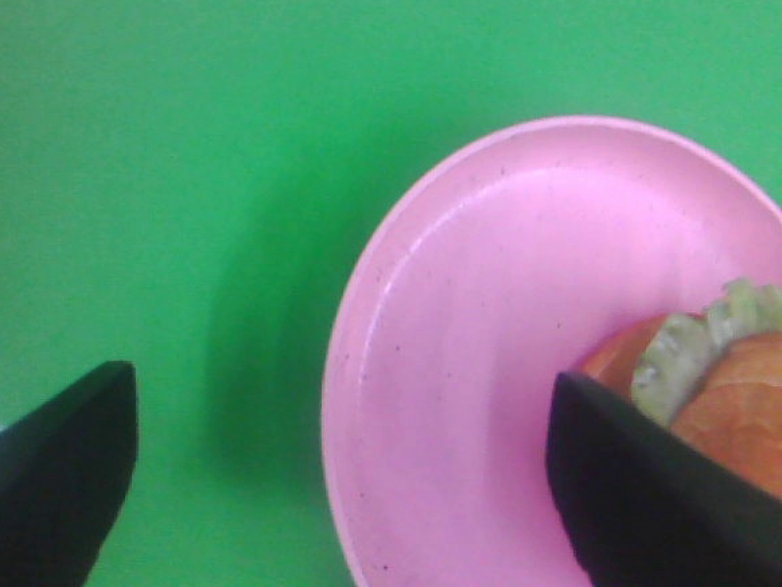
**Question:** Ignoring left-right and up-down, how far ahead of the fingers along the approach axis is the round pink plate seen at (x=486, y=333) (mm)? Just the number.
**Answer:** 120

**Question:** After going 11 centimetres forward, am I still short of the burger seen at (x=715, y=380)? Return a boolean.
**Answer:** false

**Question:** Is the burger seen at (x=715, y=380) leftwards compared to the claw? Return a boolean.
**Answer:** false

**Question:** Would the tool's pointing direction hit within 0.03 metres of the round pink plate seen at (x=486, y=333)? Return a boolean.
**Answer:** false

